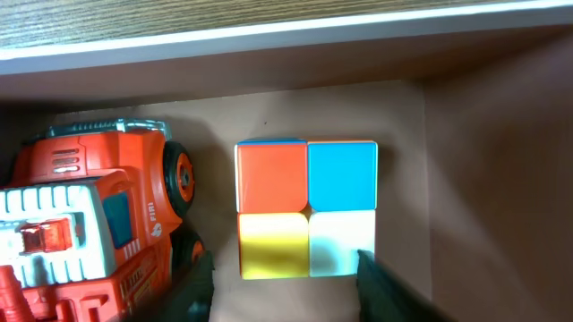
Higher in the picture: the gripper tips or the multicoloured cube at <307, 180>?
the multicoloured cube at <307, 180>
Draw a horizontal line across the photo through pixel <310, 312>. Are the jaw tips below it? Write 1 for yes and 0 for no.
0
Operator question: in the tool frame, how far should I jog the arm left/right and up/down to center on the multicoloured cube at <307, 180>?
0.8cm right; 2.2cm up
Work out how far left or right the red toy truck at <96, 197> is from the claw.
5.7cm left
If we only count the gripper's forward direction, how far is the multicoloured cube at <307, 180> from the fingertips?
1.7cm
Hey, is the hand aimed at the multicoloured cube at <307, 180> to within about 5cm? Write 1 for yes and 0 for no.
1
